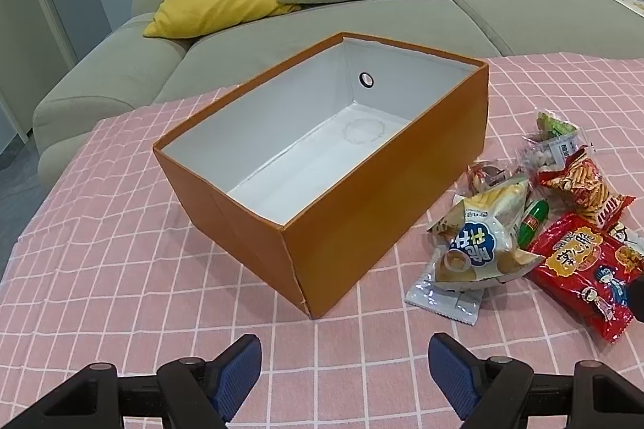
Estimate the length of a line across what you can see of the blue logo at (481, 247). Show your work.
True span ~ 3.3 cm
Endpoints: (460, 230), (493, 257)
Span in pixels = sqrt((493 - 460)**2 + (257 - 230)**2) = 43 px
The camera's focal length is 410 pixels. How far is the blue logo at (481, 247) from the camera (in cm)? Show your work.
Depth = focal length * true span / span in pixels = 410 * 3.3 / 43 = 31.5 cm
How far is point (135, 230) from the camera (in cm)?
46.8
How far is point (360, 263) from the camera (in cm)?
36.3
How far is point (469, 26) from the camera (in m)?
0.774
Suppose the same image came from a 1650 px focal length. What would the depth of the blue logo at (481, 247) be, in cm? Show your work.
Depth = focal length * true span / span in pixels = 1650 * 3.3 / 43 = 126.6 cm
